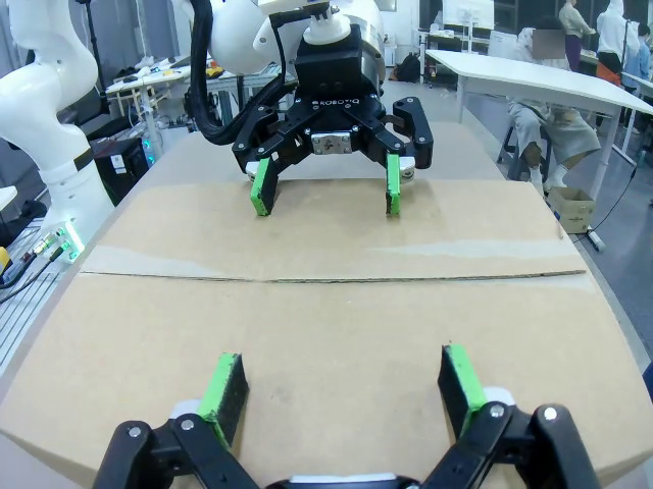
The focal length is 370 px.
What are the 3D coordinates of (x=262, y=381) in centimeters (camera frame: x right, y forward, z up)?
(-2.8, 14.8, -5.4)

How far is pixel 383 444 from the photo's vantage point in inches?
4.86

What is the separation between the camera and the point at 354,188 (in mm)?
284

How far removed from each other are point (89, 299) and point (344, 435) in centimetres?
18.5

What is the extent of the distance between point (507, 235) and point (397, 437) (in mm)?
161

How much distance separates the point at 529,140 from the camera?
1.67 meters

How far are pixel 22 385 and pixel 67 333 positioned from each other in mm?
47

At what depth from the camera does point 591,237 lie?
1645 mm

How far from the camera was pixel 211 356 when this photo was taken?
16.3 cm

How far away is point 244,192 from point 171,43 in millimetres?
5384

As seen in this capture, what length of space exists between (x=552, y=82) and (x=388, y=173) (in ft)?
4.61

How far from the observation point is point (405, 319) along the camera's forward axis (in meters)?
0.17

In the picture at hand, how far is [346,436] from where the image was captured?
0.418 feet

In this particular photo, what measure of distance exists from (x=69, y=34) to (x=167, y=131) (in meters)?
1.71

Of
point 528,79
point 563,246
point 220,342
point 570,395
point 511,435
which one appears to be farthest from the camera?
point 528,79

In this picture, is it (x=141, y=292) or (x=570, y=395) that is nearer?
(x=570, y=395)

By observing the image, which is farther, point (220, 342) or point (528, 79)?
point (528, 79)

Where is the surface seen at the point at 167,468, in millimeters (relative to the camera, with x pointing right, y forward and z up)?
(-48, 89, -63)

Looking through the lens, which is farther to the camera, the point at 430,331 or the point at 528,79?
the point at 528,79

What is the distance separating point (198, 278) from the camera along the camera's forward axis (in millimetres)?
214

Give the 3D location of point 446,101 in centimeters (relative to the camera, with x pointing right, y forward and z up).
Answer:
(121.1, 348.2, 159.1)

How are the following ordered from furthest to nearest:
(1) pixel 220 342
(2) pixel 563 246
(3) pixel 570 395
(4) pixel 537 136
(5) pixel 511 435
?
(4) pixel 537 136
(2) pixel 563 246
(1) pixel 220 342
(3) pixel 570 395
(5) pixel 511 435

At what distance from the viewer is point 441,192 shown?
272mm
